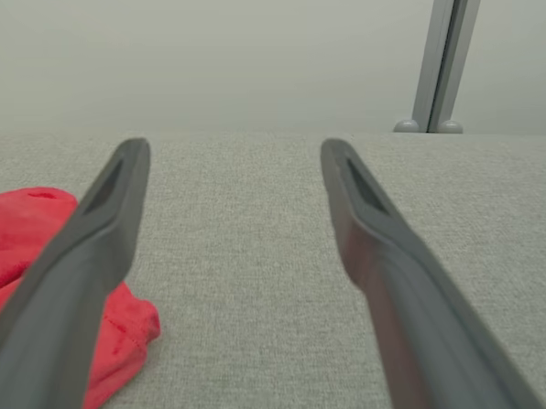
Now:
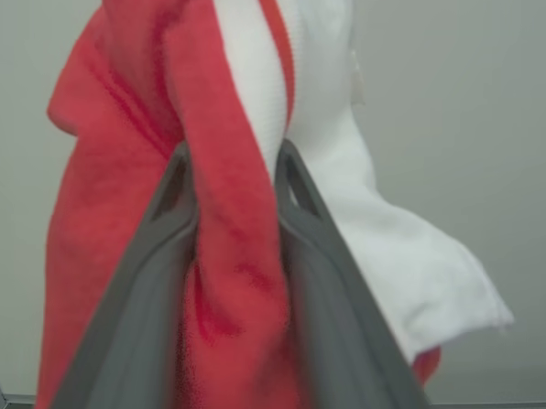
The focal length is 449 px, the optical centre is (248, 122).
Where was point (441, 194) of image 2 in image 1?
[277, 6]
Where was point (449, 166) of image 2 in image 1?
out of view
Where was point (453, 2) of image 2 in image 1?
out of view
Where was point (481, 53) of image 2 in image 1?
out of view
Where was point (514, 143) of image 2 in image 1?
out of view
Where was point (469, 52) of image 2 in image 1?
out of view
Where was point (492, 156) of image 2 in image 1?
out of view
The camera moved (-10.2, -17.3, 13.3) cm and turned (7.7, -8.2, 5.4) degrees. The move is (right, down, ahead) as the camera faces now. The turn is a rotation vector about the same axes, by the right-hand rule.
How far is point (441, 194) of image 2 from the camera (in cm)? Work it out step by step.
Match in image 1: (277, 6)
Lens distortion: small
Corrected for the turn = (277, 6) rotated by (-7.7, 8.2, -5.4) degrees = (333, 62)
Disparity in y = 62 − 194 = -132 px
Pixels from centre = 62 − 122 = -60 px
Depth = (focal length × move down − pixels from centre × move ahead) ÷ disparity = (449 × (-17.3) − (-60) × 13.3) ÷ (-132) = (-7767.7 − (-798)) ÷ (-132) = -6969.7 ÷ (-132) = 52.8 cm
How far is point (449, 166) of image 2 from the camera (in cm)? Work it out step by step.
Match in image 1: out of view, so can't triangulate
Depth ≈ 51.3 cm
